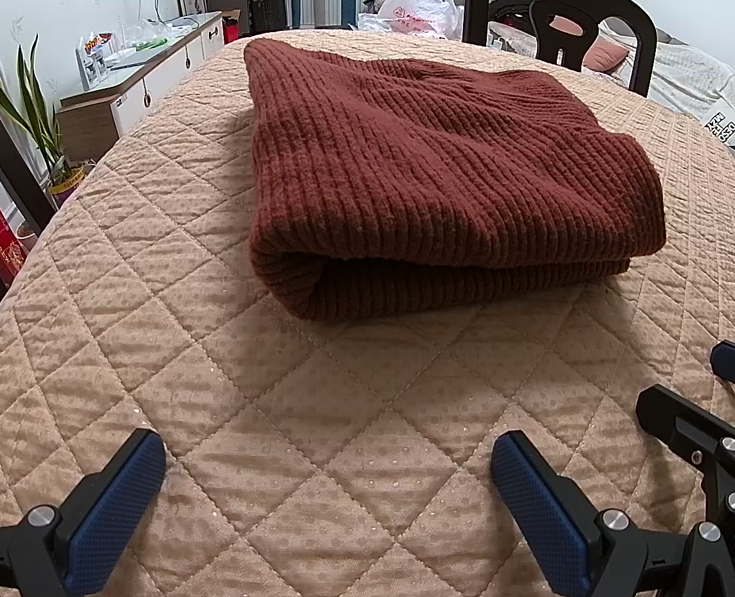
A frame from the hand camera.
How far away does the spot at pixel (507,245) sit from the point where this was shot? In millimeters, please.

118 mm

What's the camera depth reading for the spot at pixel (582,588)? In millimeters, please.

53 mm

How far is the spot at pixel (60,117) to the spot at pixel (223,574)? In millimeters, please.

1707 mm

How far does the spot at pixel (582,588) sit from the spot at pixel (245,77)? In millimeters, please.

373 mm

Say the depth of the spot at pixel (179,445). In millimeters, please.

103 mm

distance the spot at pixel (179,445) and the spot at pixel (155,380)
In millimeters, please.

25 mm

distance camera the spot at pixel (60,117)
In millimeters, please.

1076 mm

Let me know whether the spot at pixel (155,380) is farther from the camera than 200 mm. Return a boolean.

false

